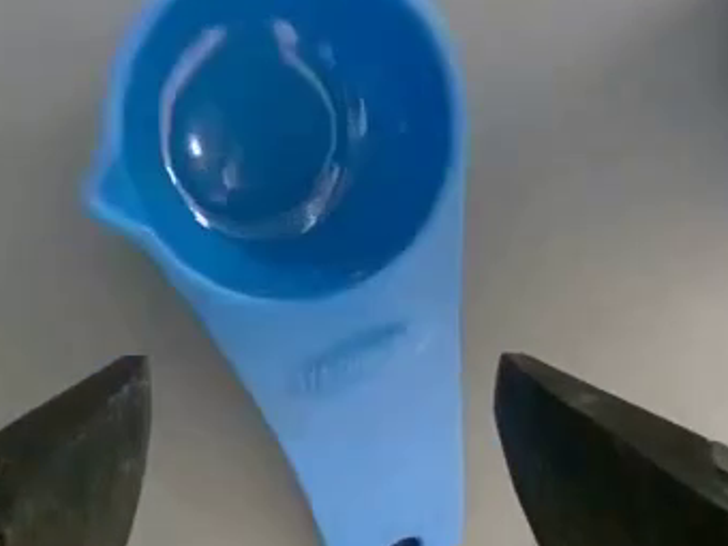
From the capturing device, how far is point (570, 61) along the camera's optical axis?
17.4 centimetres

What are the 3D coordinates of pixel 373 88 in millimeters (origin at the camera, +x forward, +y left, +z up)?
(124, -1, 32)

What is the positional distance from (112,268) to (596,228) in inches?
4.51

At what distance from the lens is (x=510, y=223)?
16.9 centimetres

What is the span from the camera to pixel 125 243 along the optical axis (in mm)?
137

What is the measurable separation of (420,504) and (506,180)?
0.08 m

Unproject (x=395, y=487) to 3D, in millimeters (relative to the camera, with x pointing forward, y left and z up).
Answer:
(143, -6, -43)

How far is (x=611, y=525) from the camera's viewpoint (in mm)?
81

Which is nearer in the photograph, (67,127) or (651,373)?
(67,127)

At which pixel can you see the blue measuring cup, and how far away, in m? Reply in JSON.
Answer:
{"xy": [283, 174], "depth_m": 0.127}

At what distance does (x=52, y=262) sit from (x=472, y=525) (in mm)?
112

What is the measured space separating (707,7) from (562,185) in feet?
0.20

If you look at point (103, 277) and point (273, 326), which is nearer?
point (273, 326)

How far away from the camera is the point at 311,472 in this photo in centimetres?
13.3

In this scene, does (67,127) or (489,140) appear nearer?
(67,127)

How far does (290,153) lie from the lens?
0.415 ft

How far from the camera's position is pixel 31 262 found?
131 millimetres

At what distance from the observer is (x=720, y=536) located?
6.6cm
